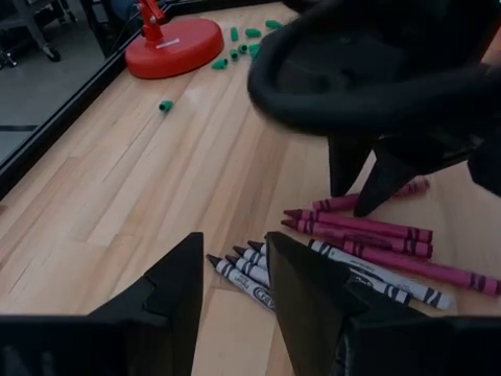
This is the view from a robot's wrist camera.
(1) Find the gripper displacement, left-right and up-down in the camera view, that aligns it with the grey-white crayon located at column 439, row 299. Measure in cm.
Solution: 11.4 centimeters right; 6.2 centimeters down
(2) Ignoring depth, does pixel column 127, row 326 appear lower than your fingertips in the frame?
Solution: yes
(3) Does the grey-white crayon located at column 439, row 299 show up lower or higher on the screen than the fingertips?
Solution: lower
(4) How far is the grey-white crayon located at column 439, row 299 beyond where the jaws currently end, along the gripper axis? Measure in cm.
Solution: roughly 5.5 centimeters
